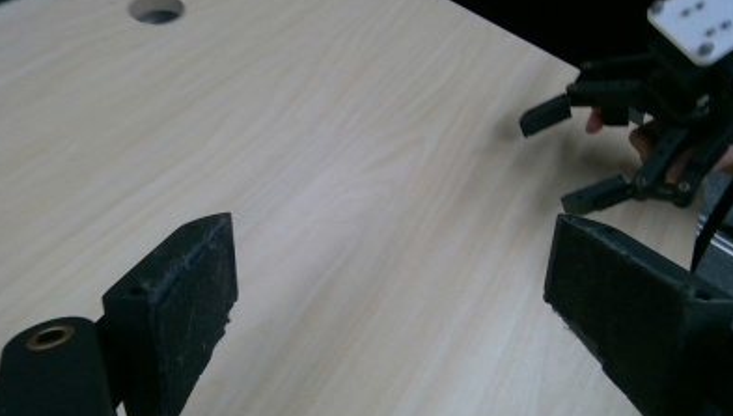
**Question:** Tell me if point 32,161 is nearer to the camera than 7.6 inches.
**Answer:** no

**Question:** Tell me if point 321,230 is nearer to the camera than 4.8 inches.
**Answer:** no

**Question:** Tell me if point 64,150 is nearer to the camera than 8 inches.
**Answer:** no

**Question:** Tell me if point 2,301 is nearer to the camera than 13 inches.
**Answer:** yes

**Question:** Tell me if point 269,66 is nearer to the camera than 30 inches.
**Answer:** yes

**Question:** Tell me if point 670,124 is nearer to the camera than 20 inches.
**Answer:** yes

